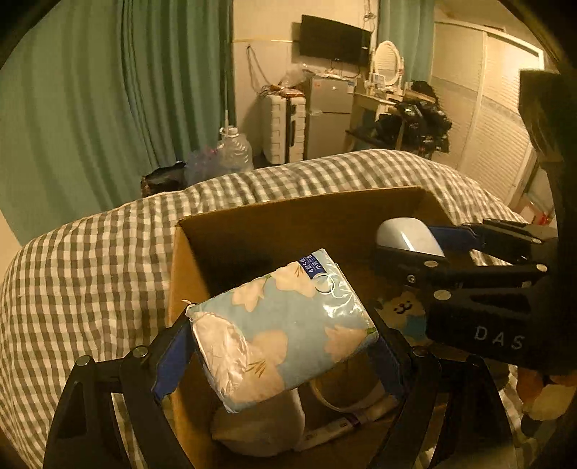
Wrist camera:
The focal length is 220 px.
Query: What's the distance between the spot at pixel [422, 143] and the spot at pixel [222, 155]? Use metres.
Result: Roughly 1.25 m
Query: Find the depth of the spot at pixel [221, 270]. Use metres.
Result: Roughly 0.18 m
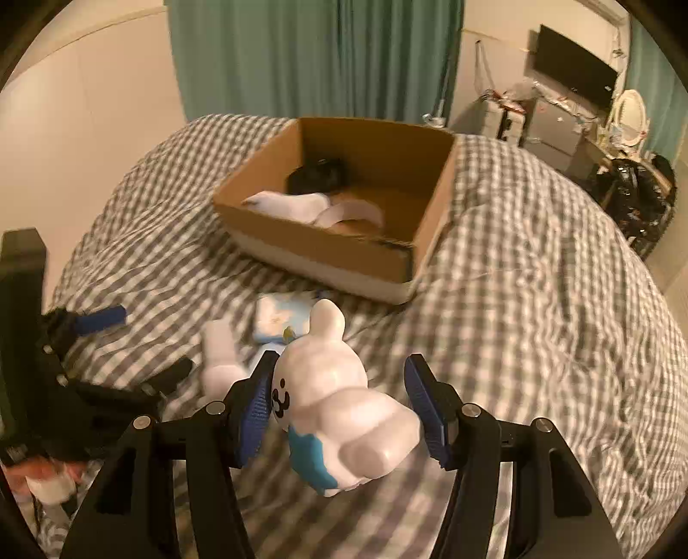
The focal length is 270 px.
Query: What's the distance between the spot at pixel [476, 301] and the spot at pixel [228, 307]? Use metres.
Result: Roughly 0.25 m
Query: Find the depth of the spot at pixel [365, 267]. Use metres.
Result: Roughly 0.22 m
